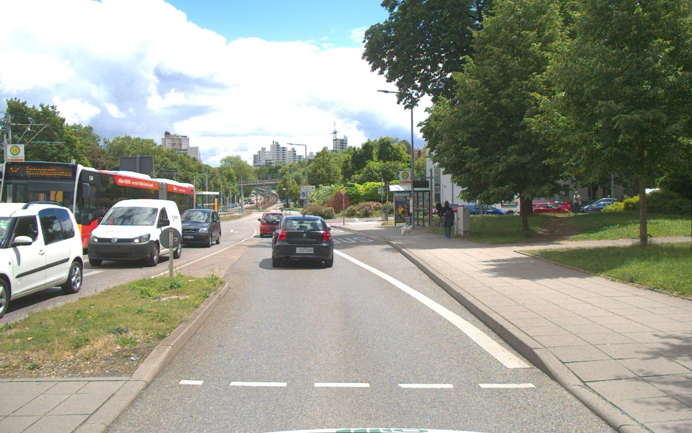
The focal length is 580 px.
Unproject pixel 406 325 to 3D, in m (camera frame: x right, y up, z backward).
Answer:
(0.75, -1.47, -8.01)

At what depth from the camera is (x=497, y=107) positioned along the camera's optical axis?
2355 centimetres

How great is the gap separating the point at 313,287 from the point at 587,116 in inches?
326

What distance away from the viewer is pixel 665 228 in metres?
22.2

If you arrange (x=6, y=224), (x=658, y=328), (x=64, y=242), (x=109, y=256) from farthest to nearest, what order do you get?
1. (x=109, y=256)
2. (x=64, y=242)
3. (x=6, y=224)
4. (x=658, y=328)

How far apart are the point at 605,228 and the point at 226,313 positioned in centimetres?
1918

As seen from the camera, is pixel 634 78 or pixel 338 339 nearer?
pixel 338 339

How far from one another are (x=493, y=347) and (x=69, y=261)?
25.2ft

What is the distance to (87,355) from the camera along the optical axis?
5.70 meters

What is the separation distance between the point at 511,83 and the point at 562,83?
26.2 feet

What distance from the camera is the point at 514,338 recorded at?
6.94m

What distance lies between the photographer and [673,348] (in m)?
5.95

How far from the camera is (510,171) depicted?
76.0ft

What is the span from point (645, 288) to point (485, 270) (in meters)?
4.03

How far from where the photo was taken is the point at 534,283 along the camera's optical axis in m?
11.0

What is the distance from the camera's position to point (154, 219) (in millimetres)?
17490

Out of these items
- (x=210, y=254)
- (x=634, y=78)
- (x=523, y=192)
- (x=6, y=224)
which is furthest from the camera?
(x=523, y=192)

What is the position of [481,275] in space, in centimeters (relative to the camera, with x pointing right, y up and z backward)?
(280, -128, -1253)

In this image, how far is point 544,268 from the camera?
13.5 meters

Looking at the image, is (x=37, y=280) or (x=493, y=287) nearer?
(x=37, y=280)

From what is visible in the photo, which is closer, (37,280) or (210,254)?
(37,280)

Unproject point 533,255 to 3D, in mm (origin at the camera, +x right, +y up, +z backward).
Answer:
(5142, -1133, -16424)

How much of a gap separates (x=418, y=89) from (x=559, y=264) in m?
21.1
